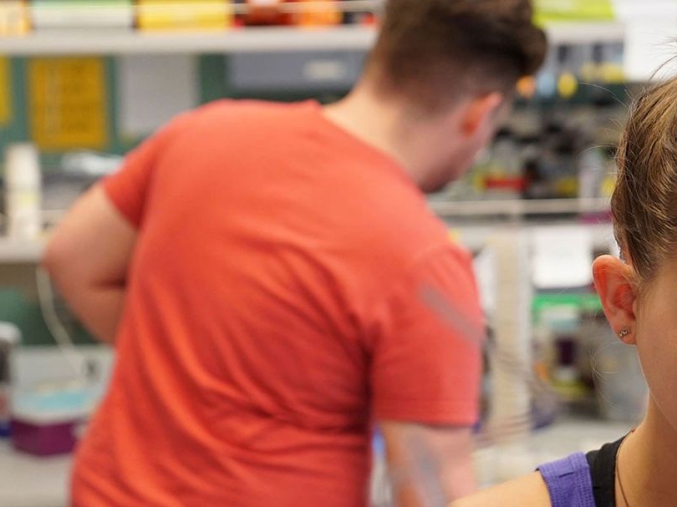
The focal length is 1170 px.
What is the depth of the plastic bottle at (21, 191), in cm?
244.9
